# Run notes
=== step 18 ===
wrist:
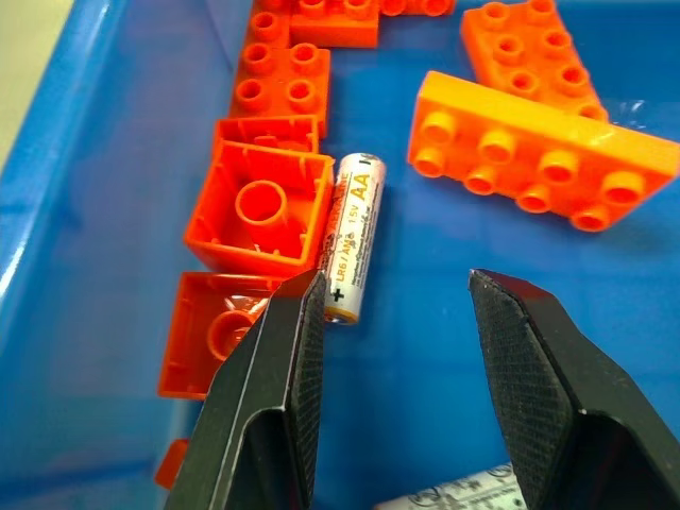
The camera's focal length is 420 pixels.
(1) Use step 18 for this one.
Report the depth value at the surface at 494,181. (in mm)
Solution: 122 mm
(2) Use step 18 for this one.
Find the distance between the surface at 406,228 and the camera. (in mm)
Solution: 127 mm
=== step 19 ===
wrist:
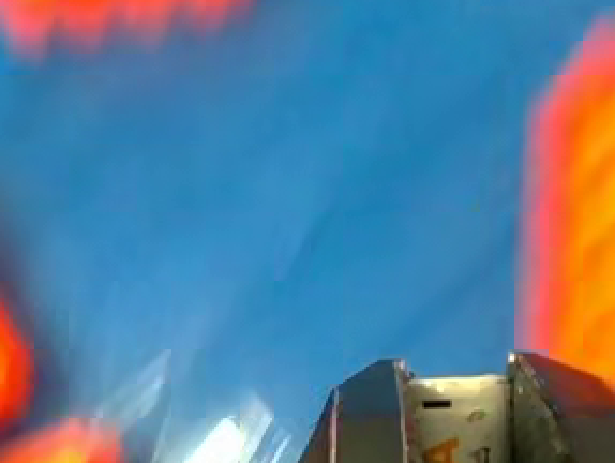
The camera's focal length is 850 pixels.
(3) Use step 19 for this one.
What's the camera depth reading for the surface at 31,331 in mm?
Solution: 184 mm
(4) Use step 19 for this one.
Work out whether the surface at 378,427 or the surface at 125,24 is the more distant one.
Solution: the surface at 125,24
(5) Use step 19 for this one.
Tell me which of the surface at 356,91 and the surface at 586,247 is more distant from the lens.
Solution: the surface at 356,91
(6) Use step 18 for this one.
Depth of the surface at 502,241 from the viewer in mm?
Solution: 125 mm
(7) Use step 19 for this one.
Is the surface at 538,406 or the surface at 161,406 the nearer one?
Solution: the surface at 538,406
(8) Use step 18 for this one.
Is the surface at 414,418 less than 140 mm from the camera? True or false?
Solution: true
